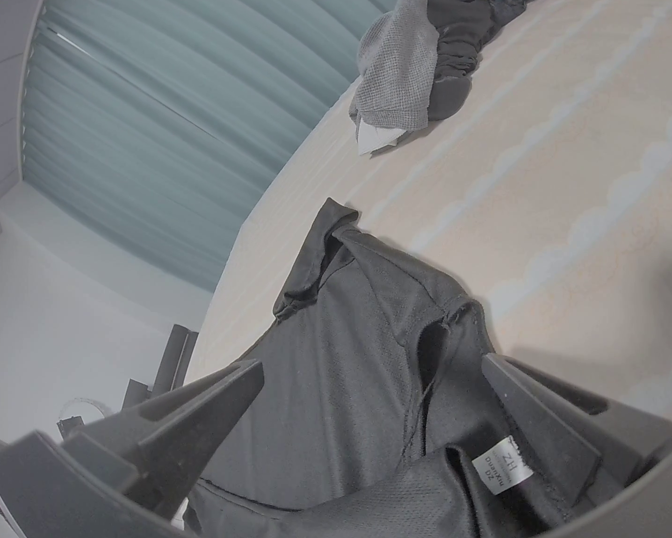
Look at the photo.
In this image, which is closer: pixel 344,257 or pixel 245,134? pixel 344,257
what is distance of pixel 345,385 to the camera roughly 16.8 cm
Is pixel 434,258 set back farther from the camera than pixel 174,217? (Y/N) N
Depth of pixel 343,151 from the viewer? roughly 44.0 cm
